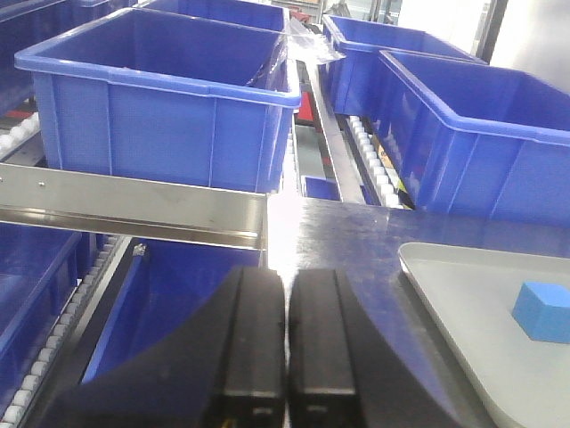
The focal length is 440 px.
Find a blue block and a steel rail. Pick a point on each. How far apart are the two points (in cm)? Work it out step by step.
Blue block: pixel (541, 312), depth ≈ 35.2 cm
Steel rail: pixel (134, 206), depth ≈ 62.6 cm
Offset in the image plane ≈ 41.6 cm
Depth offset = 62.6 - 35.2 = 27.4 cm
Total distance = sqrt(offset in the image plane^2 + depth offset^2) = sqrt(41.6^2 + 27.4^2) = 49.8 cm
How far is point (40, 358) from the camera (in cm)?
99.6
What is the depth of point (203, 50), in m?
0.951
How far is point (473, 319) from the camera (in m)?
0.382
